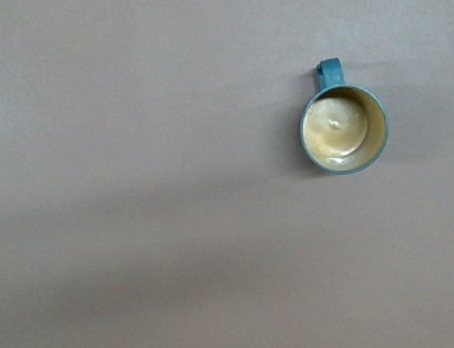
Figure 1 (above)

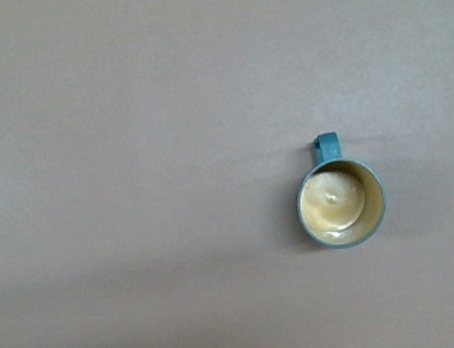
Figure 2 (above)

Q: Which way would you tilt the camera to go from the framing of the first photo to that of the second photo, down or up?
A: up
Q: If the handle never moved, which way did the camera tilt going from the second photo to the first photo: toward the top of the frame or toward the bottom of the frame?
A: toward the bottom of the frame
